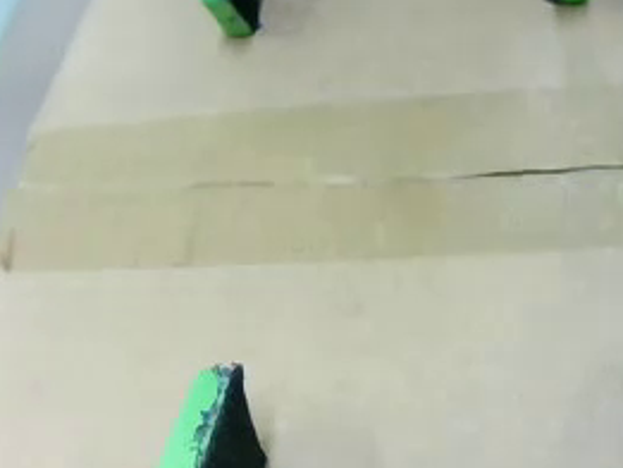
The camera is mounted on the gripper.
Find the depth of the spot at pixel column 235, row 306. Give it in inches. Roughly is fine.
7 inches
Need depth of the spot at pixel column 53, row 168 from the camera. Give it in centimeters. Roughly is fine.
22 centimeters
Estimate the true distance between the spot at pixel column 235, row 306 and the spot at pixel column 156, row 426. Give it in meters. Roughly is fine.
0.03 meters
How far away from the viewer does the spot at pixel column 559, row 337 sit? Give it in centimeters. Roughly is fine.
15 centimeters
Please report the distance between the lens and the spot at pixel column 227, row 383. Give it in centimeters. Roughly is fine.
14 centimeters
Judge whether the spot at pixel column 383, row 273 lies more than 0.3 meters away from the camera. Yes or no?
no
